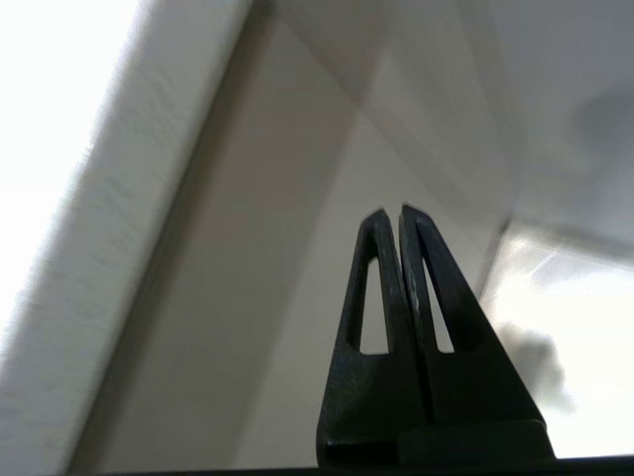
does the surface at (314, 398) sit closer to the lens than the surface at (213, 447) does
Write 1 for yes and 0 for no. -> 0
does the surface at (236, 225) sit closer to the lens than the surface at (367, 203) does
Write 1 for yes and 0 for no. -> 1
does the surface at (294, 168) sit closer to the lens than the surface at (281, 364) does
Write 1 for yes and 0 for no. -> 1
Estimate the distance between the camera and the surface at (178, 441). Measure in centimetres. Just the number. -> 28.0
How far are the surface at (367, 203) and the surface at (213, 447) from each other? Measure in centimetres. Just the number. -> 22.2
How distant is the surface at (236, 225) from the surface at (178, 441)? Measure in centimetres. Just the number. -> 14.5
